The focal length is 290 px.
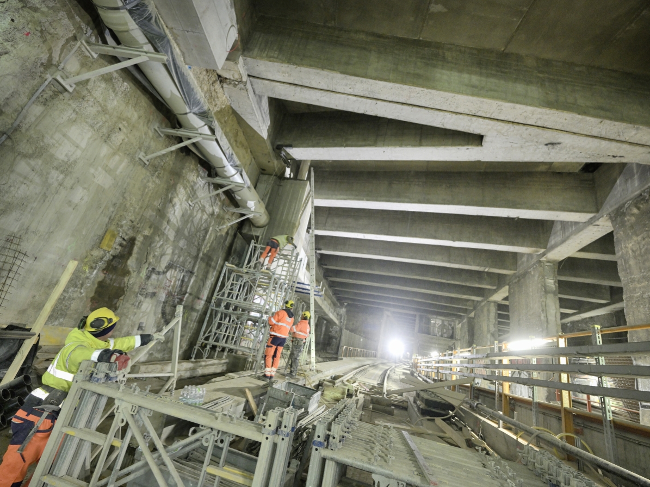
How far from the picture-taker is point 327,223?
37.2 ft

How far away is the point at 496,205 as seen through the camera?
25.3 feet

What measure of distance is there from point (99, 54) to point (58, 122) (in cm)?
119

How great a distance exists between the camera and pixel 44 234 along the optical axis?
3889 mm

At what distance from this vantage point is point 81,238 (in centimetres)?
442

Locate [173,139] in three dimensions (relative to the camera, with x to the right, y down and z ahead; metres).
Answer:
(-3.10, -2.12, 5.93)

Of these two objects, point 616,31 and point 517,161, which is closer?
point 616,31

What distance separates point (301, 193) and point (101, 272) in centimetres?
568

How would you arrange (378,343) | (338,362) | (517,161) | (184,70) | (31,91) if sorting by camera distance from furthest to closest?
(378,343) → (338,362) → (517,161) → (184,70) → (31,91)

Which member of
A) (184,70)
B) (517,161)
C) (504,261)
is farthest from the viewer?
(504,261)

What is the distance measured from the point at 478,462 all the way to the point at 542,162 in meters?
7.58

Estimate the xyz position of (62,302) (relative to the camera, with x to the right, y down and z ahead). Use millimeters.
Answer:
(-3970, 895, 4375)

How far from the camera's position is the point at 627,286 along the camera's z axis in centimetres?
568

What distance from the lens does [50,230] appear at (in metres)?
3.95

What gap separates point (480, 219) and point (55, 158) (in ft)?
34.6

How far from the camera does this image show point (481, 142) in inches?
237

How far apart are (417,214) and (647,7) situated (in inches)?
273

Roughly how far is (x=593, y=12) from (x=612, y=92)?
4.19 ft

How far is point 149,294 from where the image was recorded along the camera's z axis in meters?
6.05

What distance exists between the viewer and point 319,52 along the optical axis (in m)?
5.12

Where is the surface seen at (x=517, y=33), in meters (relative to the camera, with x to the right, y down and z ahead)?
(3.24, -3.53, 4.81)

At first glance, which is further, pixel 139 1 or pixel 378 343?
pixel 378 343

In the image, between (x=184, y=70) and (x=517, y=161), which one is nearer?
(x=184, y=70)
